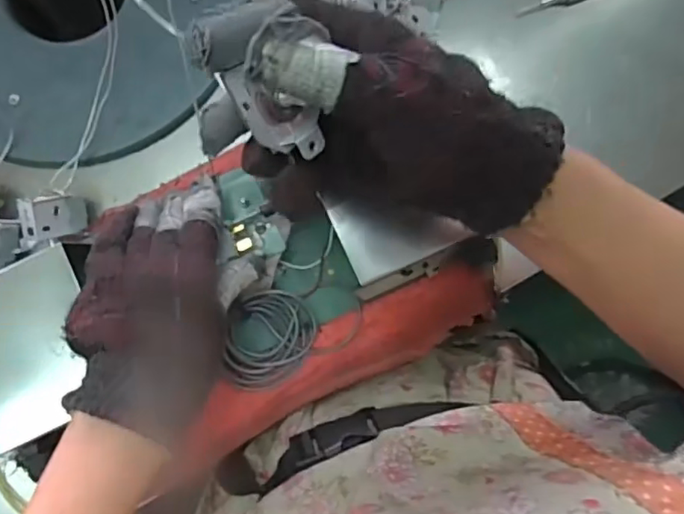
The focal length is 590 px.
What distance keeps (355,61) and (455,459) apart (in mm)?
206

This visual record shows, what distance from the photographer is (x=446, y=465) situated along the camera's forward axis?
31.8 cm

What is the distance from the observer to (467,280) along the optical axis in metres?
0.47

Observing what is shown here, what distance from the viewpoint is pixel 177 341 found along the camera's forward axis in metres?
0.34

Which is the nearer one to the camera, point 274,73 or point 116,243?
point 274,73

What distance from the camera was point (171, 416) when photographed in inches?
12.93

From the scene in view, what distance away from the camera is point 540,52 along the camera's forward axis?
0.51 meters

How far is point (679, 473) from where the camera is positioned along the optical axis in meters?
0.26

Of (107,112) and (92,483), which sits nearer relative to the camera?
(92,483)

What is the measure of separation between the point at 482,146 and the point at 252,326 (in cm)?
26.4

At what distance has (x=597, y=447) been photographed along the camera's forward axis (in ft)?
1.03

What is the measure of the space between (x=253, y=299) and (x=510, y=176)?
0.813ft

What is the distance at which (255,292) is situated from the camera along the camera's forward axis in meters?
0.46

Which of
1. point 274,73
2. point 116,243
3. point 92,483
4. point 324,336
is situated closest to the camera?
point 274,73

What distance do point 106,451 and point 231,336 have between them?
147 millimetres

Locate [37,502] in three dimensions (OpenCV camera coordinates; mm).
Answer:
(-164, 131, 313)

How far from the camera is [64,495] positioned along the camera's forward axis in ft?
1.02

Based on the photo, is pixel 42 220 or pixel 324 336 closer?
pixel 42 220

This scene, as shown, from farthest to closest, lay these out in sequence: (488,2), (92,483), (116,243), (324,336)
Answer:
(488,2)
(324,336)
(116,243)
(92,483)

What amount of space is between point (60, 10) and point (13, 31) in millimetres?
69

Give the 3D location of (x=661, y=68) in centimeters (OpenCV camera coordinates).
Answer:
(25.4, -15.4, 49.8)

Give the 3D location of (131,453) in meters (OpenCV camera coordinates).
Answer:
(-0.114, 0.104, 0.317)

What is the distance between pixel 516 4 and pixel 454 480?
397 mm
